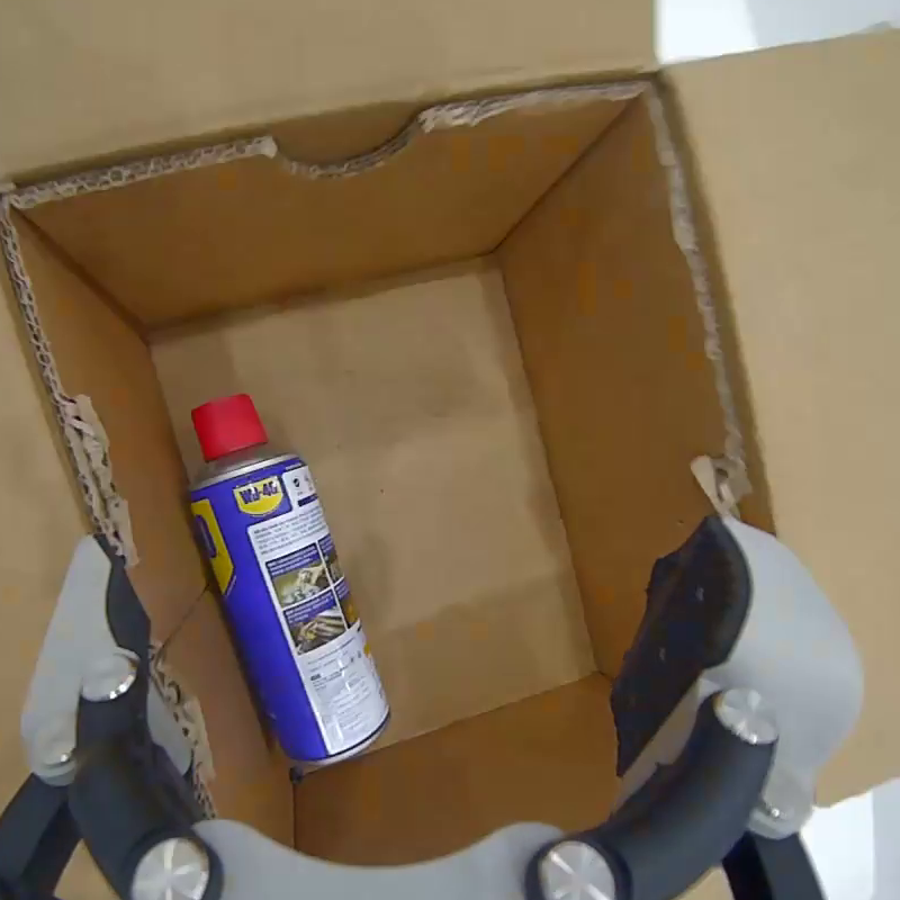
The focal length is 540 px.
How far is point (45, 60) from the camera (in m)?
0.140
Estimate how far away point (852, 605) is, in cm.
20.7
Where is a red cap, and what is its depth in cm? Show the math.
Position in the image: (231, 428)
Endpoints: (197, 434), (257, 415)
Size in pixels = sqrt((257 - 197)^2 + (434 - 415)^2) = 63 px
Physical size ≈ 3.1 cm
Depth = focal length * physical size / size in pixels = 540 * 3.1 / 63 = 26.6 cm
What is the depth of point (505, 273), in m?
0.329
